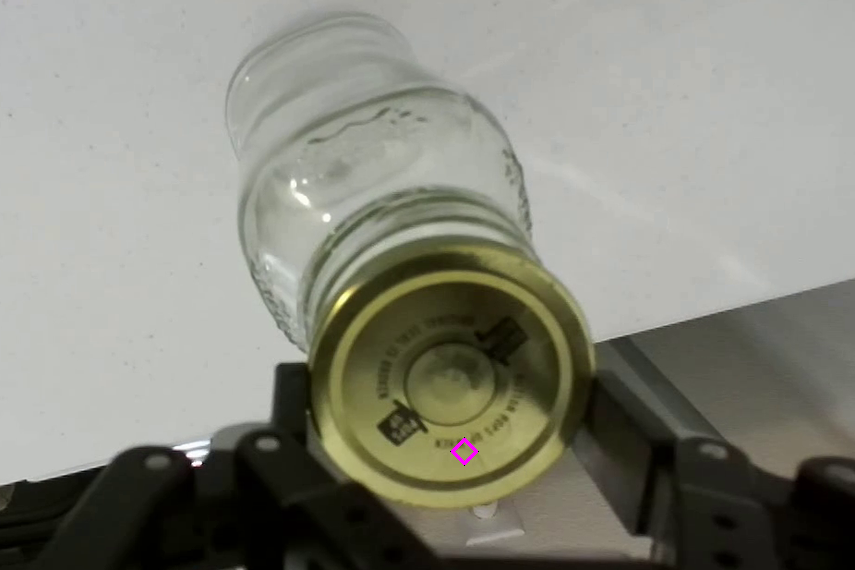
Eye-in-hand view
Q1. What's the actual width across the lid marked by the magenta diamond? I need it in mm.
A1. 63 mm

